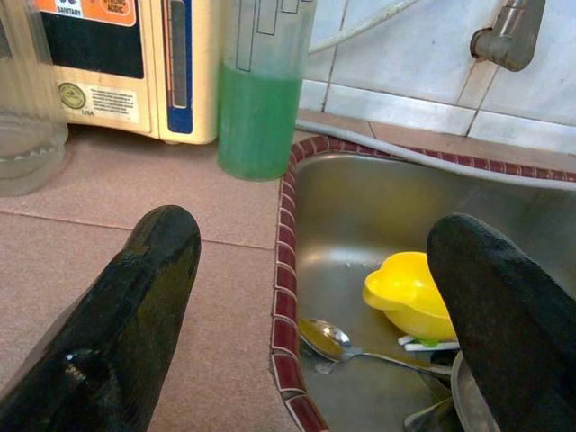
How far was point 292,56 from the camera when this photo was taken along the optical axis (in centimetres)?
24.4

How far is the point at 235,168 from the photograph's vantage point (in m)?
0.289

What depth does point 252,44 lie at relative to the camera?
233 millimetres

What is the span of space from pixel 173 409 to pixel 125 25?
22.6 cm

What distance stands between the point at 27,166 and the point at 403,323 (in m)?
0.340

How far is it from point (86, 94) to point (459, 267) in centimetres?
27.2

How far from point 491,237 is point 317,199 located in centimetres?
30.2

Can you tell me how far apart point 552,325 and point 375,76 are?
413 mm

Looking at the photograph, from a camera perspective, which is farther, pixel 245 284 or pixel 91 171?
pixel 91 171

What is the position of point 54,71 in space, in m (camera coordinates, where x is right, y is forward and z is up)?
(-0.161, 0.245, 0.099)

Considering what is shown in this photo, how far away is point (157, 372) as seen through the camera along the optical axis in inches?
2.90

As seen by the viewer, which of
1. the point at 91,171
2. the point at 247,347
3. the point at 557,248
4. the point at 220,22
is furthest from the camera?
the point at 557,248

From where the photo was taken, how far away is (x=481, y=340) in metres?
0.077

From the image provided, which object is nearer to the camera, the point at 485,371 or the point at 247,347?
the point at 485,371

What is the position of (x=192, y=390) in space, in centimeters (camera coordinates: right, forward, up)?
(-4.1, 15.1, -7.3)

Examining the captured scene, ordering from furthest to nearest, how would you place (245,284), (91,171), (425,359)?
1. (425,359)
2. (91,171)
3. (245,284)

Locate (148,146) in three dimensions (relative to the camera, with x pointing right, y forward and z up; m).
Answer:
(-0.120, 0.305, 0.059)

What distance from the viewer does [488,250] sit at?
0.079 m

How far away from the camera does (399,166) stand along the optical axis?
394 mm

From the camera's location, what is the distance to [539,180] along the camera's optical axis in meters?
0.398

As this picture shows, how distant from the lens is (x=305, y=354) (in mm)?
339

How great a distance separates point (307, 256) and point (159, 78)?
0.241 m

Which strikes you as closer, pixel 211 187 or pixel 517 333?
pixel 517 333
